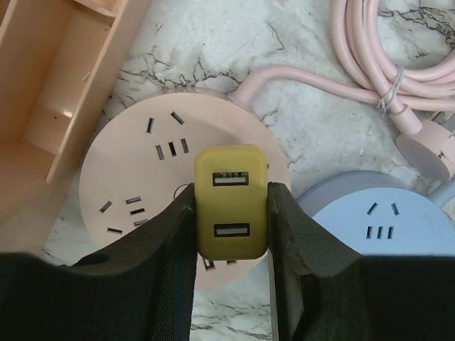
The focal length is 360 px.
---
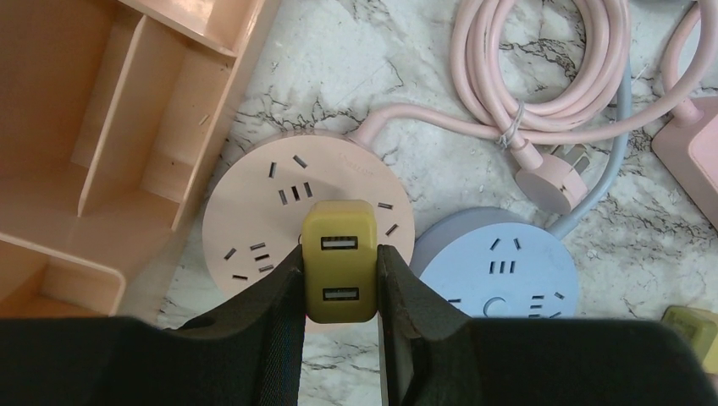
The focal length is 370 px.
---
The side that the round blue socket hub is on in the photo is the right.
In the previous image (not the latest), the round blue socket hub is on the right.
